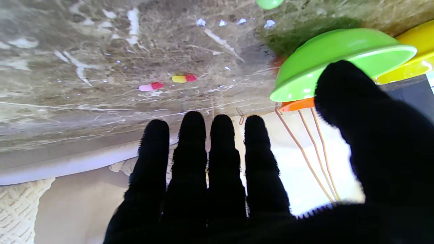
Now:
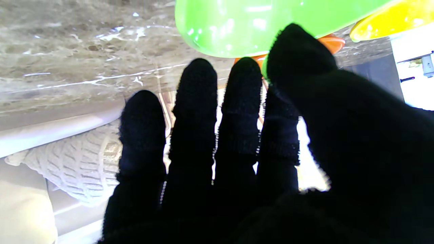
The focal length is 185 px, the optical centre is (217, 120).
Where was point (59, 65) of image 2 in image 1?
[175, 104]
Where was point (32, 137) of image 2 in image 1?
[128, 151]
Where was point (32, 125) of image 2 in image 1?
[128, 143]
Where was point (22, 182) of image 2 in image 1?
[121, 184]
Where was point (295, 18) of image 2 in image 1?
hidden
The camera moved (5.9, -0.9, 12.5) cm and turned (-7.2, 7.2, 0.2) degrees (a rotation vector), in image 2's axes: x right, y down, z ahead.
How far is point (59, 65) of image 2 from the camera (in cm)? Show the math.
In image 1: (175, 104)
Lens distortion: small
Corrected for the turn = (175, 104) rotated by (7.2, -7.2, -0.2) degrees = (148, 79)
Shift in x = 148 − 59 = 89 px
Pixels from centre = 148 − 217 = -69 px
Depth = (focal length × move right − pixels from centre × move ahead) / shift = (185 × 5.9 − (-69) × 12.5) / 89 = (1091.5 − (-862.5)) / 89 = 1954 / 89 = 22.0 cm
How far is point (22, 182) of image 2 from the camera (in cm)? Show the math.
In image 1: (121, 184)
Lens distortion: too large to triangulate
Depth by eye ≈ 35.7 cm
